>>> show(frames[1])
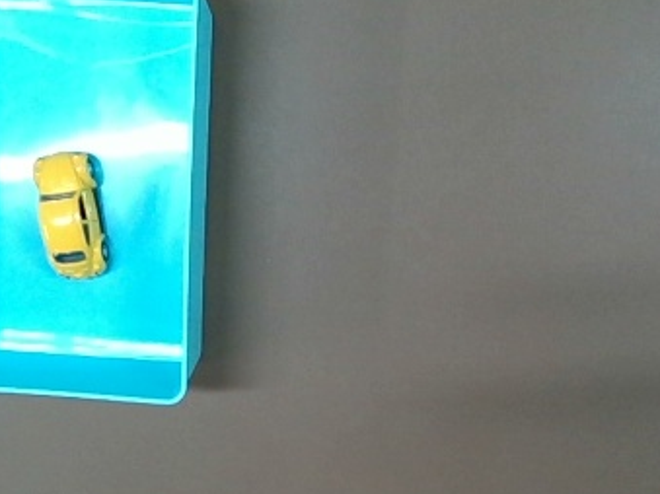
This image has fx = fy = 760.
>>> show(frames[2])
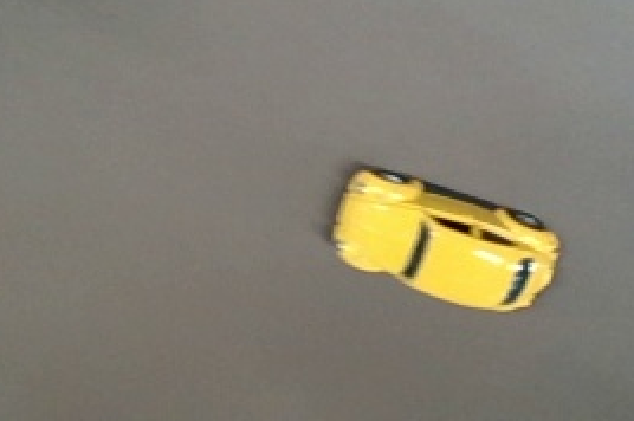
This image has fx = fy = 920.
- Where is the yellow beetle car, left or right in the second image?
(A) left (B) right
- (B)
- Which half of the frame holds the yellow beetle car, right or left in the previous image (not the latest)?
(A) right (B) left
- (B)
